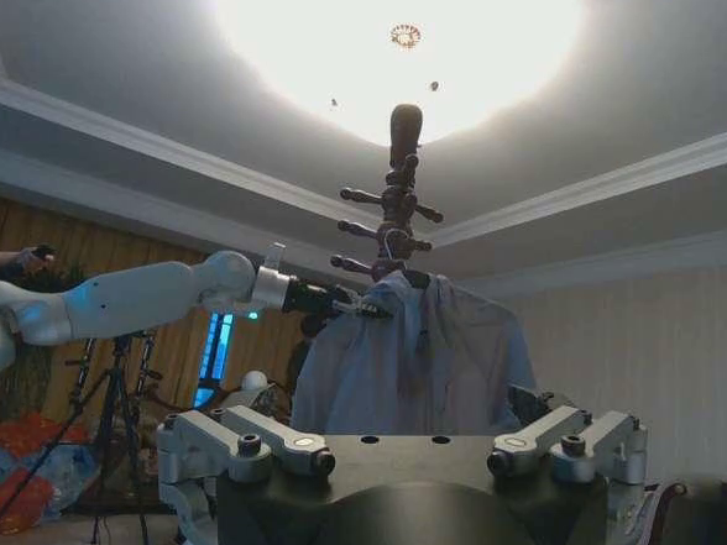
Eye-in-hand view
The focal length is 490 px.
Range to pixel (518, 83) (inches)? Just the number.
93.4
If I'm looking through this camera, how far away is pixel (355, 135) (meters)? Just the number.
3.071
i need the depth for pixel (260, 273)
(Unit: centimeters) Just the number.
82.4
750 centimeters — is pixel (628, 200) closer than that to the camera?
Yes
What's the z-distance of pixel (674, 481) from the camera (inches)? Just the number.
99.8
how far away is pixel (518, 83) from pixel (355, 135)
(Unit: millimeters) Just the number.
1072
